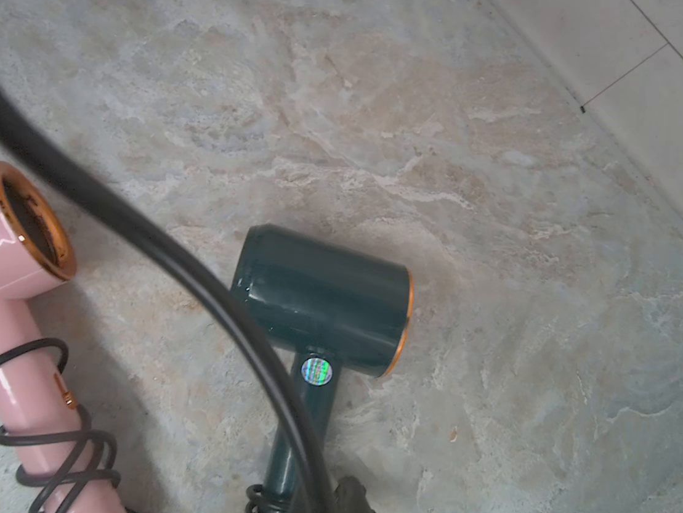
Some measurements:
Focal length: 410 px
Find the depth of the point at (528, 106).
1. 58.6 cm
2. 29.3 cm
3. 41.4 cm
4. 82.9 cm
3.
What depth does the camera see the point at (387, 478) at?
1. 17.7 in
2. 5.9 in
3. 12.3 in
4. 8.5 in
3.
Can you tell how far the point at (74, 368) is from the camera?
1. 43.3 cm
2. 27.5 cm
2.
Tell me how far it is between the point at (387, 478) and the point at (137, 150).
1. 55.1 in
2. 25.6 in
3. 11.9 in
3.
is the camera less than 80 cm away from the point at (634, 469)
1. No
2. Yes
2.
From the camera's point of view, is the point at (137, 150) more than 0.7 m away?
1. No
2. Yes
1.
